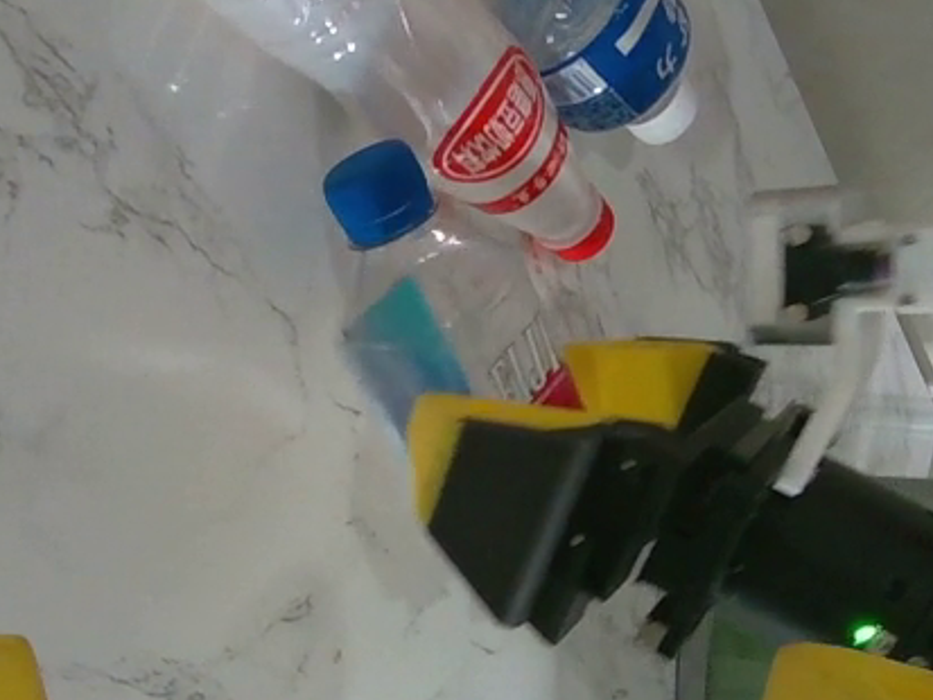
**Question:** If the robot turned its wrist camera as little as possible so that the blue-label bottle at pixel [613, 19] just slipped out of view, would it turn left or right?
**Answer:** Left

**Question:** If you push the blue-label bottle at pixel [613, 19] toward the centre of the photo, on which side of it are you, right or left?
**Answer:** Right

